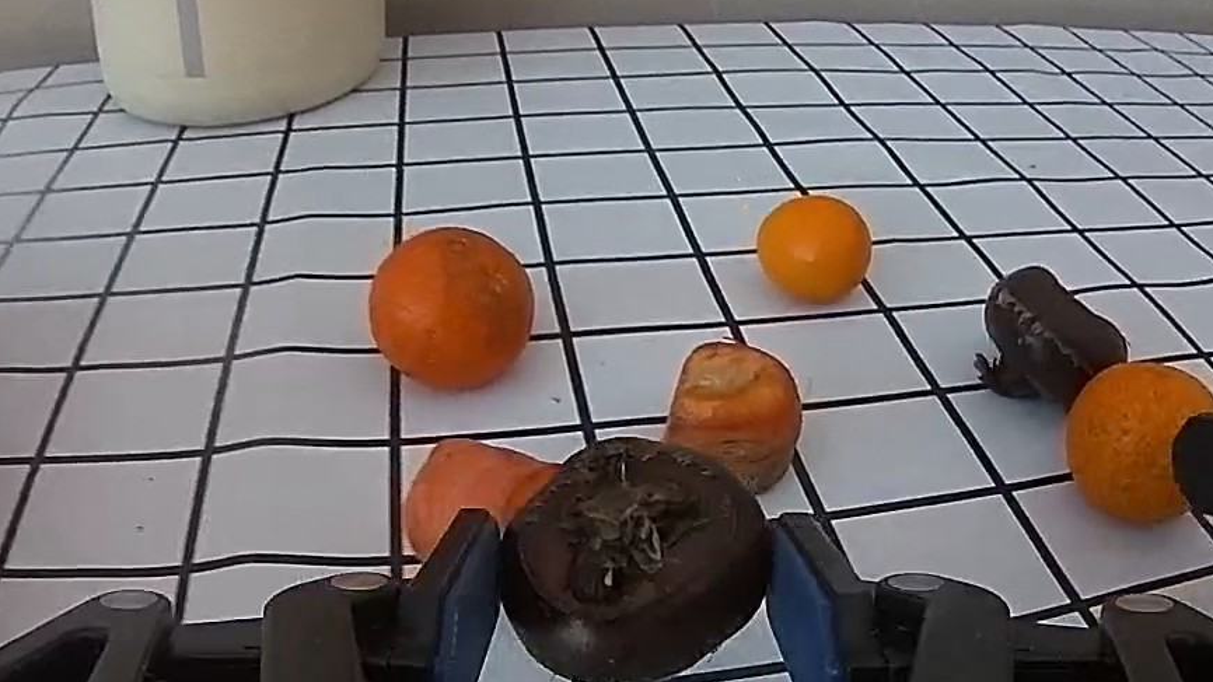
width of the orange fruit at (x=454, y=300) = 4.0 cm
camera depth of the orange fruit at (x=454, y=300) = 24.6 cm
